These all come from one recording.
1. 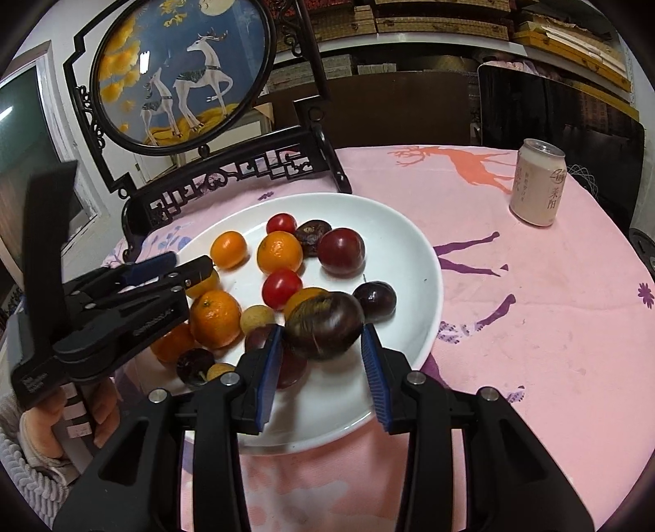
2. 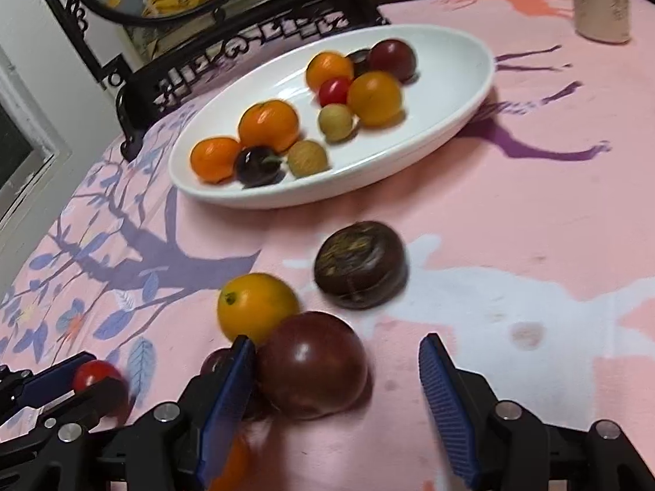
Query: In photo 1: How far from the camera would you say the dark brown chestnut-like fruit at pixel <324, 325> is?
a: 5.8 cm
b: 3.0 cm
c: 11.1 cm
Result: c
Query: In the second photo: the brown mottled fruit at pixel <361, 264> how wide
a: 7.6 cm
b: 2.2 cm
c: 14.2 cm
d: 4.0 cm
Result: d
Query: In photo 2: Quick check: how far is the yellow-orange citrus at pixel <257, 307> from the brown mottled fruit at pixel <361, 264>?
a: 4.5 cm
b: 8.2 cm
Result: a
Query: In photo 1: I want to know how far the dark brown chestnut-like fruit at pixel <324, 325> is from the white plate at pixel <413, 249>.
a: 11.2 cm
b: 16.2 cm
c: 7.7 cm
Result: a
